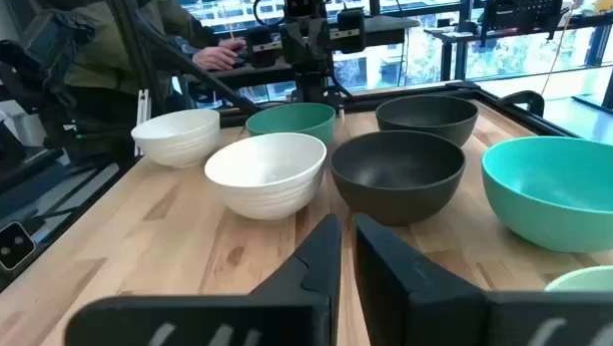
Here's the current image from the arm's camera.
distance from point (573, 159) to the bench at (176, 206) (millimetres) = 503
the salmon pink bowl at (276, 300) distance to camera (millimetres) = Can't see any salmon pink bowl.
